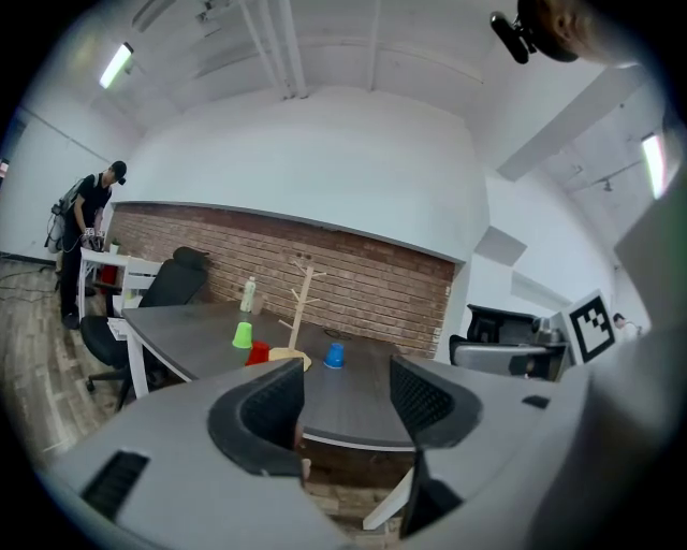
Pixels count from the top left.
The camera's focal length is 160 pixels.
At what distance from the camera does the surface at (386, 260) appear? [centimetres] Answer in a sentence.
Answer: It's about 111.2 centimetres away.
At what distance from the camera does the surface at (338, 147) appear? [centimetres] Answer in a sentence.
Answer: It's about 105.4 centimetres away.
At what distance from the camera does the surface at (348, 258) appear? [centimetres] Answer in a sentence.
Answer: It's about 111.8 centimetres away.
